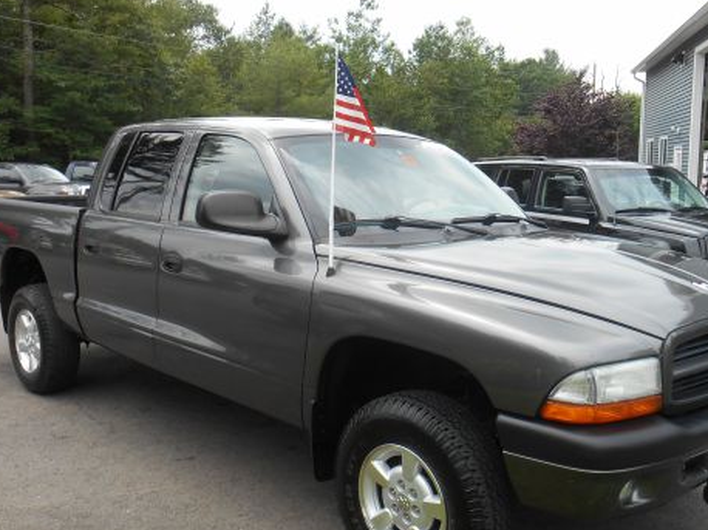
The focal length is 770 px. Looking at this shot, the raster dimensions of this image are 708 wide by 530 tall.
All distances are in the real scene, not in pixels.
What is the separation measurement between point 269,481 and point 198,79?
4223cm

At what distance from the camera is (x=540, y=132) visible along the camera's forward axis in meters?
35.5

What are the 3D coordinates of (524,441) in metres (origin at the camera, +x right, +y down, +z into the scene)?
(0.55, 0.57, 2.48)

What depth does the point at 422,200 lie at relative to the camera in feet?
12.8

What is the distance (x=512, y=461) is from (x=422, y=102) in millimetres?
55787

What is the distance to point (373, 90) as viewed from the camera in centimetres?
5464

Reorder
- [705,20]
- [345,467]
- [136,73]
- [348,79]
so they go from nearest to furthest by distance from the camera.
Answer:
[345,467], [348,79], [705,20], [136,73]

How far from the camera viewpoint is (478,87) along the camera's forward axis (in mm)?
58673

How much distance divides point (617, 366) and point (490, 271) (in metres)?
0.67

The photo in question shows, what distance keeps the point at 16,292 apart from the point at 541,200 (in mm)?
5095

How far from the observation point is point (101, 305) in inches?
181

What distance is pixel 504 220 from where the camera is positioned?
4.01 metres

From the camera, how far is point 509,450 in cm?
252

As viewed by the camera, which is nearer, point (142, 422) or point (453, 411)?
point (453, 411)

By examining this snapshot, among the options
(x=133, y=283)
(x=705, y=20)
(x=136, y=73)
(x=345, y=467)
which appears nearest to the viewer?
(x=345, y=467)

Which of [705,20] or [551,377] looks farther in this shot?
[705,20]

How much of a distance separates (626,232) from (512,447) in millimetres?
5012

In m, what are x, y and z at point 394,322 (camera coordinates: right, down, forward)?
(0.15, 0.21, 2.83)

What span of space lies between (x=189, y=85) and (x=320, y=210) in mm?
40934

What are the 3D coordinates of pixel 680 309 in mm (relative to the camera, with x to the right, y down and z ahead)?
(1186, 163, 2735)

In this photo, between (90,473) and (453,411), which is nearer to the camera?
(453,411)

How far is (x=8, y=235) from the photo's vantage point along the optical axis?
554 cm

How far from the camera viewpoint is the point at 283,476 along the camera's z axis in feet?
13.3
